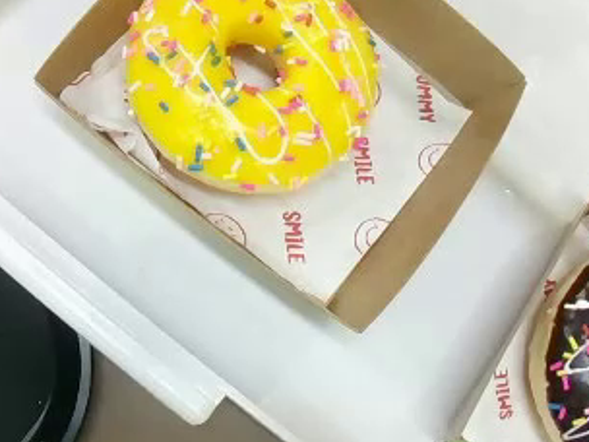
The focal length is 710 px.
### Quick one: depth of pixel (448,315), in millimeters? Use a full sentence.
From where the picture was taken, pixel (448,315) is about 244mm away.

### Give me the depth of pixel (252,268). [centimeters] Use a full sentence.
Along the camera's viewing axis, pixel (252,268) is 23.4cm out.

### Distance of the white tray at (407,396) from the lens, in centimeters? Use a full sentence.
From the viewpoint of this photo, the white tray at (407,396) is 23.5cm away.

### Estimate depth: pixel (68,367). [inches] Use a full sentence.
The camera is separated from pixel (68,367) by 8.7in.

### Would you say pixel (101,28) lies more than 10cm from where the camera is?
yes

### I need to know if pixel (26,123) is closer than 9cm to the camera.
no

